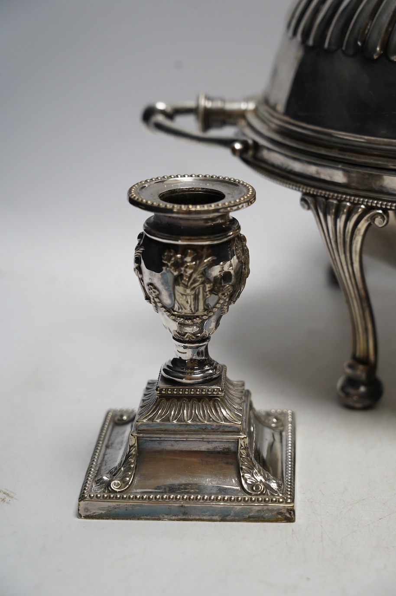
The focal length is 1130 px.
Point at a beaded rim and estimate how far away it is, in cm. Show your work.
Pixel: (191, 208)
Opposite edges: (128, 197), (254, 195)
Size in pixels = √((254 − 128)² + (197 − 195)²) = 126 px
Real size ≈ 4.8 cm
Depth = focal length × real size ÷ size in pixels = 1130 × 4.8 ÷ 126 = 43.0 cm
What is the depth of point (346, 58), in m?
0.493
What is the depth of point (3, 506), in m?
0.469
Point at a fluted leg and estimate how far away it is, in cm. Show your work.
Pixel: (355, 291)
Opposite edges: (340, 201), (367, 407)
Size in pixels = √((367 − 340)² + (407 − 201)²) = 208 px
Real size ≈ 9.4 cm
Depth = focal length × real size ÷ size in pixels = 1130 × 9.4 ÷ 208 = 51.1 cm
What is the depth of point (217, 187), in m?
0.454
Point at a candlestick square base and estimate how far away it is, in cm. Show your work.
Pixel: (193, 461)
Opposite edges: (89, 468), (293, 454)
Size in pixels = √((293 − 89)² + (468 − 454)²) = 204 px
Real size ≈ 8.3 cm
Depth = focal length × real size ÷ size in pixels = 1130 × 8.3 ÷ 204 = 46.0 cm
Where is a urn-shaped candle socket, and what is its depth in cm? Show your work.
Pixel: (191, 263)
Opposite edges: (191, 384), (193, 175)
Size in pixels = √((193 − 191)² + (384 − 175)²) = 209 px
Real size ≈ 8.2 cm
Depth = focal length × real size ÷ size in pixels = 1130 × 8.2 ÷ 209 = 44.3 cm
